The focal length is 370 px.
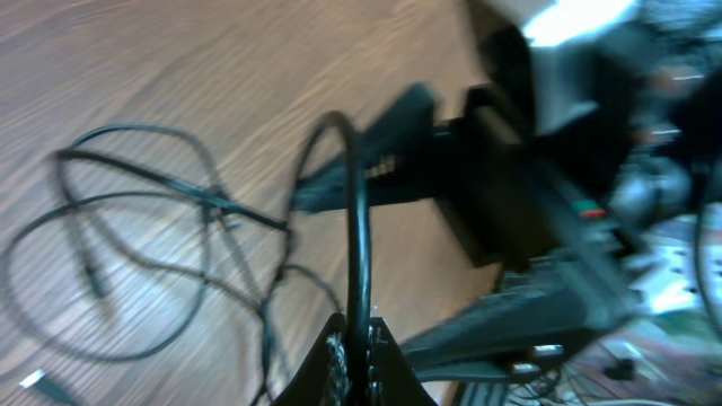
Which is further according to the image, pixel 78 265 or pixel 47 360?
pixel 78 265

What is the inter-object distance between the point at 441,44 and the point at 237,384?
1.982ft

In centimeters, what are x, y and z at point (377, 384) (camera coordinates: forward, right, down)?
(6.1, 0.3, 3.0)

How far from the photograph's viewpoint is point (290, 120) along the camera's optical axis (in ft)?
1.483

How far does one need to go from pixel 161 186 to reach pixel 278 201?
0.379 feet

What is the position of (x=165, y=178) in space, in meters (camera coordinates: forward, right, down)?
(0.362, -0.195, -0.025)

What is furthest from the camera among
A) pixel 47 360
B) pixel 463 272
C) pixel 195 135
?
pixel 463 272

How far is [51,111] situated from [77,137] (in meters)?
0.033

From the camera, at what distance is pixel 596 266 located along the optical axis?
10.8 cm

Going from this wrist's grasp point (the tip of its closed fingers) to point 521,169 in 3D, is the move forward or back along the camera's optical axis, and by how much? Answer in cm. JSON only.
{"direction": "forward", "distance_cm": 3.7}

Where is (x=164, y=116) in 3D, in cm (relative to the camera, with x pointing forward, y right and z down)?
(38.3, -20.8, -9.1)

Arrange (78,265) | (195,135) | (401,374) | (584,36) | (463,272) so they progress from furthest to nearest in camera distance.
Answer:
(463,272)
(195,135)
(78,265)
(584,36)
(401,374)

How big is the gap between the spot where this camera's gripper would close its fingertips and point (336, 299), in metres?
0.313

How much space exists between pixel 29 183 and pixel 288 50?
1.045 ft

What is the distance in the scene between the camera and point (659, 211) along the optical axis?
0.146 m

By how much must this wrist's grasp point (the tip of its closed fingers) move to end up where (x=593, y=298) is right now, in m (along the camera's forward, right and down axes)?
(0.008, 0.067, -0.007)

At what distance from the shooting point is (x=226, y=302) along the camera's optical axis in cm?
34.8

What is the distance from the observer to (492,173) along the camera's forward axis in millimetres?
145

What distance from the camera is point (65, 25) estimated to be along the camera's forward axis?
37.0 centimetres

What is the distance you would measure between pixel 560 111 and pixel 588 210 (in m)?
0.037

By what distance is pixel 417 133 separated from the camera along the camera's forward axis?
0.165m

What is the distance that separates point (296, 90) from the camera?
18.56 inches

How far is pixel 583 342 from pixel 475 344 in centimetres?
3.1

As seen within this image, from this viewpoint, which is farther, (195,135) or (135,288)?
(195,135)

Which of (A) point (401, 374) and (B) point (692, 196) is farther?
(B) point (692, 196)

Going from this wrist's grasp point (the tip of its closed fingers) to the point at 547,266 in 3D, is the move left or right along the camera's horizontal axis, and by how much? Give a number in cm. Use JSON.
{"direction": "right", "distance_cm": 5.8}

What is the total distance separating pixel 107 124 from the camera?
35.5 centimetres
